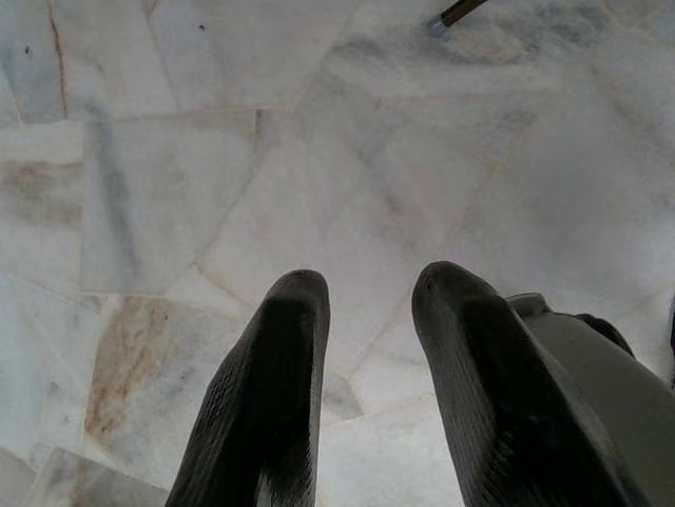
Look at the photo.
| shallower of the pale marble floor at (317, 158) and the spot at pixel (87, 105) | pale marble floor at (317, 158) |
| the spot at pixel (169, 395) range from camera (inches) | 29.7 |
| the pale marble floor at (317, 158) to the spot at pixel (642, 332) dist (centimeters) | 52.9 |
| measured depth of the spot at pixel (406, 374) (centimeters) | 65.6 |
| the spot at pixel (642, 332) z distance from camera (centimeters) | 57.5 |
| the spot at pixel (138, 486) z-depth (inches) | 30.3 |
